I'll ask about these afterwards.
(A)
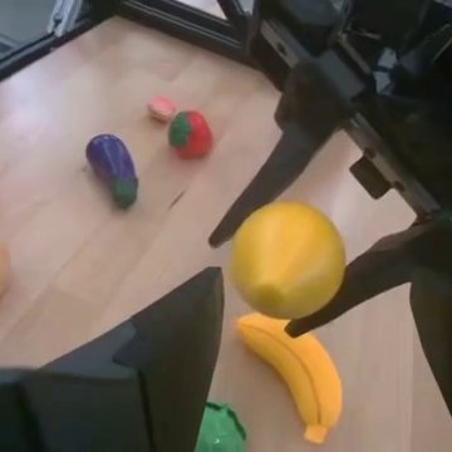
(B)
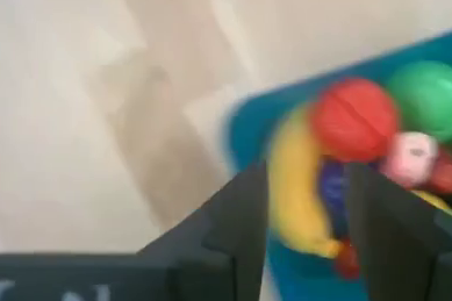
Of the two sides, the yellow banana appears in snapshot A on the right.
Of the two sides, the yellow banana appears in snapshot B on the right.
